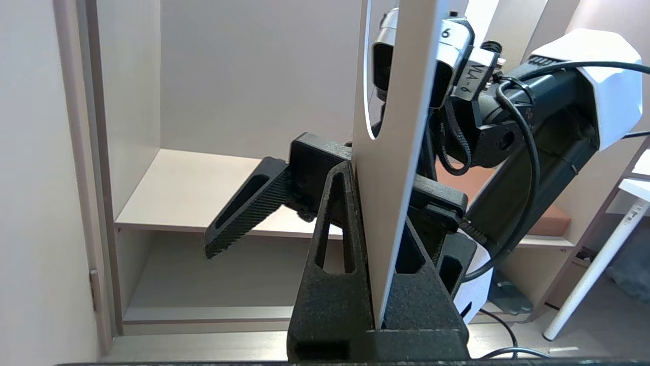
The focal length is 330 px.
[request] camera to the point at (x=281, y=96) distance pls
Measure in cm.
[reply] 104.2 centimetres.
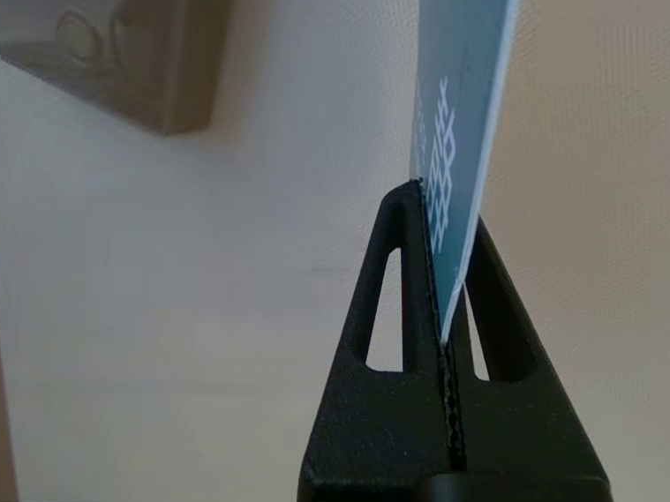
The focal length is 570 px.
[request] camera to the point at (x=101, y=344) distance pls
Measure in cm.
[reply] 29.5 centimetres.
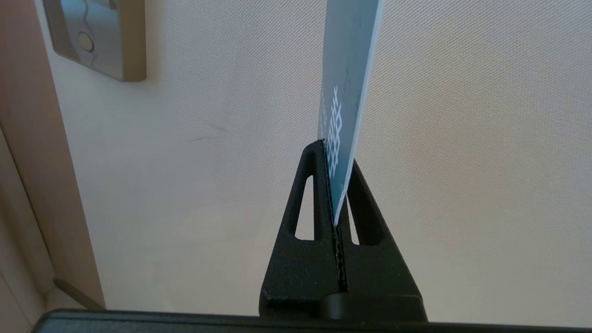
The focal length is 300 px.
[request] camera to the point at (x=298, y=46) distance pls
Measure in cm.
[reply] 18.6 centimetres.
